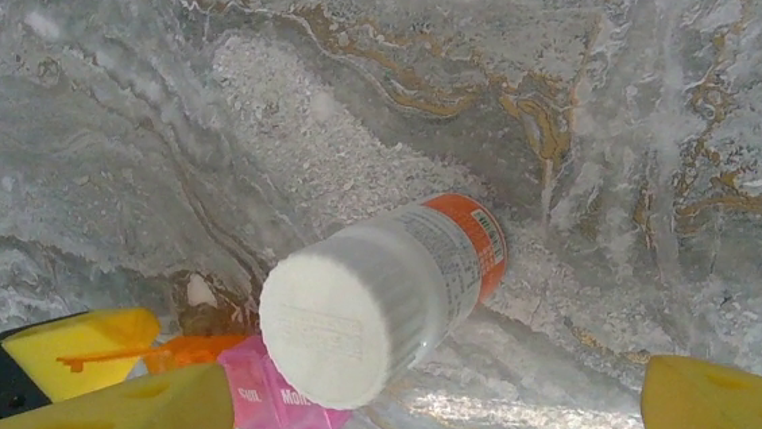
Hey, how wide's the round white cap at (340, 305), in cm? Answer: ~4.3cm
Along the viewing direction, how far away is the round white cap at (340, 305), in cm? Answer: ~12.4cm
